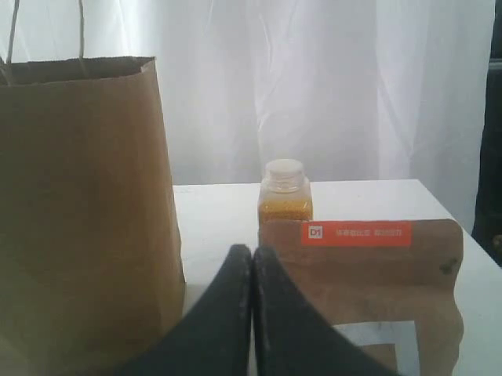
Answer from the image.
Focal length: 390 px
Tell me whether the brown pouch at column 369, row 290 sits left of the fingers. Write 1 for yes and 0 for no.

0

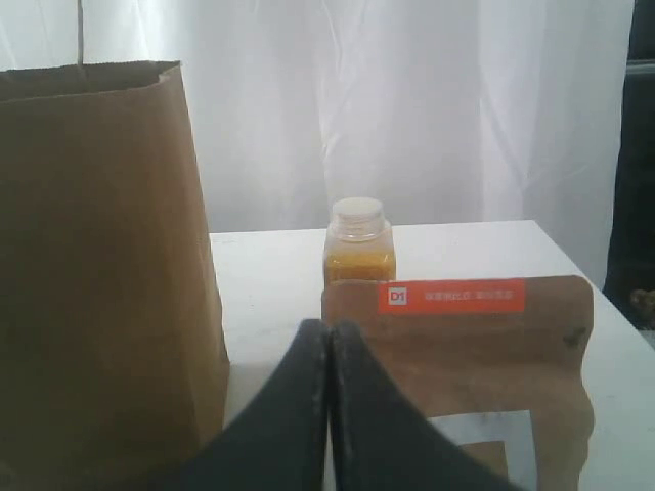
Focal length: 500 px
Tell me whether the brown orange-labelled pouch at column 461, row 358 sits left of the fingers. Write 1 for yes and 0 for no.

0

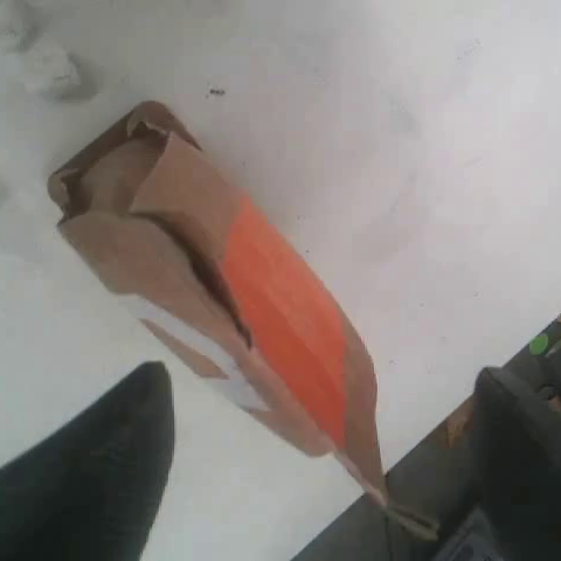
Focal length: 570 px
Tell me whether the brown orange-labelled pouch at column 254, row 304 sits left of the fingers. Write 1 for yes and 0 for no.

1

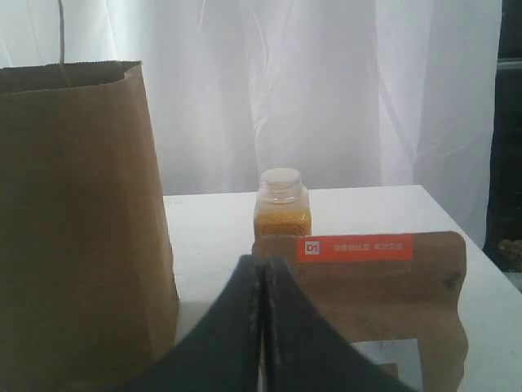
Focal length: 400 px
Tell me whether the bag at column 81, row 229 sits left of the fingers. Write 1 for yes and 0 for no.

1

